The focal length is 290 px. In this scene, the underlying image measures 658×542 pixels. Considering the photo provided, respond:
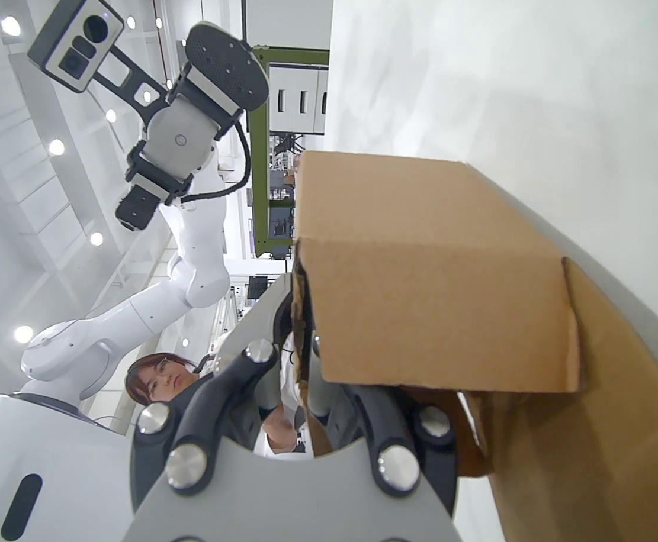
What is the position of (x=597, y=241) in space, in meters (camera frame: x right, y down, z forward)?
(0.078, -0.009, 0.081)

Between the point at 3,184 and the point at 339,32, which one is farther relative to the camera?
the point at 3,184

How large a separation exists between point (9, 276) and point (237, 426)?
195.95 inches

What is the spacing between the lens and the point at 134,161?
0.197 meters

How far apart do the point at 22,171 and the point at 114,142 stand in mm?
1551

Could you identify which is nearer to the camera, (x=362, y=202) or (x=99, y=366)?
(x=362, y=202)

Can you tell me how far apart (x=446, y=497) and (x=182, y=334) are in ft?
16.329

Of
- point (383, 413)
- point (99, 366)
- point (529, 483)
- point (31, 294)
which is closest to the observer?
point (383, 413)

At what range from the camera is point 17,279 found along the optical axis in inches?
123.67

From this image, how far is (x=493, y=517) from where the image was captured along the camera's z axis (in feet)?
0.416

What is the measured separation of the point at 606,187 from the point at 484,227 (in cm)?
3.3

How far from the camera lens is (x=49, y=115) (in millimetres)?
3289

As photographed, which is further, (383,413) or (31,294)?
(31,294)

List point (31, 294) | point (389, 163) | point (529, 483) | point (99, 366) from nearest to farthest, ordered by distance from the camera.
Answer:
point (529, 483), point (389, 163), point (99, 366), point (31, 294)

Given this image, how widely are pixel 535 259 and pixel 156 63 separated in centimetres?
669.1

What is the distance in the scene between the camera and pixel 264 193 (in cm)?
92.8

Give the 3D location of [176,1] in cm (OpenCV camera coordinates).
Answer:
(-253.5, -451.4, 414.2)

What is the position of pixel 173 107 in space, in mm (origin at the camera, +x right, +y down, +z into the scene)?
(-116, -123, 196)

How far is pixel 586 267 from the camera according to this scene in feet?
0.268

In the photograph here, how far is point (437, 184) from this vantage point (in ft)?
0.376

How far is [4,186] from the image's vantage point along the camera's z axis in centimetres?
288.0

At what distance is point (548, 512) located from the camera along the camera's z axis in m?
0.083

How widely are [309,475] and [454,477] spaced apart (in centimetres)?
3.2
